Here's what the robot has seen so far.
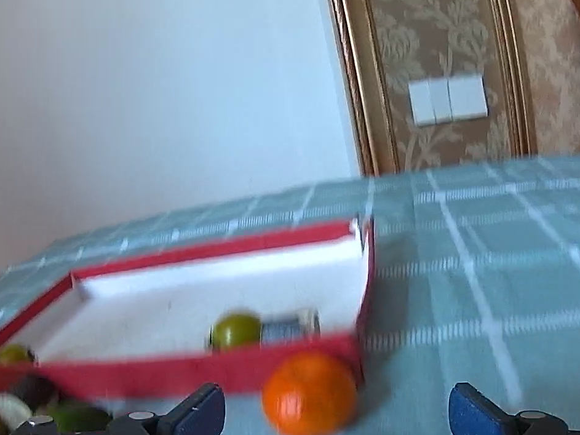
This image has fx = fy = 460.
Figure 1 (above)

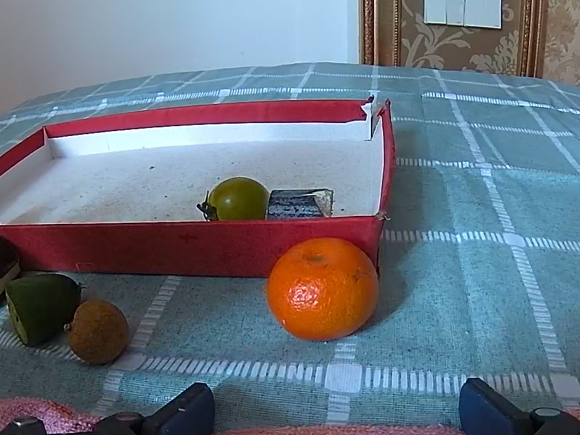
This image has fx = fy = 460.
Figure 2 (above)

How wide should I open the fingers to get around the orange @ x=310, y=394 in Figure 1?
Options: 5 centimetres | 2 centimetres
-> 5 centimetres
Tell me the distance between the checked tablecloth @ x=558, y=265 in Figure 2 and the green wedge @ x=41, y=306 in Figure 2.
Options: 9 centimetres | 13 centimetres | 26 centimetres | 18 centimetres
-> 26 centimetres
